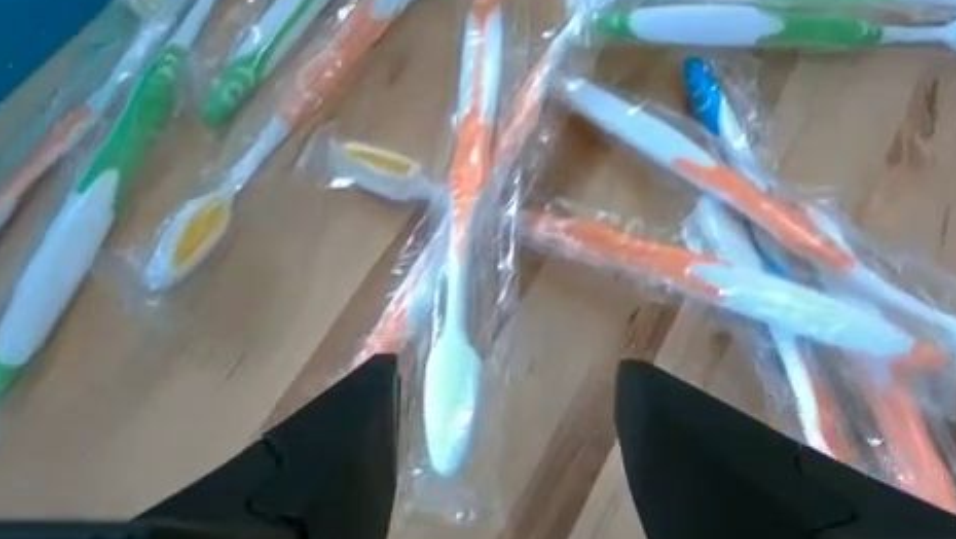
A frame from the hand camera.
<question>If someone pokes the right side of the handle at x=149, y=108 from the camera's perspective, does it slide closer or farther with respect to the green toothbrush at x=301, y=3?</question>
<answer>farther</answer>
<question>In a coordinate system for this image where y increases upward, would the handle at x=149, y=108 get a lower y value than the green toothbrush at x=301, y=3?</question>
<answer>yes</answer>
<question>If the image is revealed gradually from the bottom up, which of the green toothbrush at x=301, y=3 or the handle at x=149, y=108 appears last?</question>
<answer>the green toothbrush</answer>
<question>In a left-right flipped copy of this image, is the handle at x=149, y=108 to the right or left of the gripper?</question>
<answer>right</answer>
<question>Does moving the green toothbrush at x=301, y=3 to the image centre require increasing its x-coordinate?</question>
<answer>yes</answer>
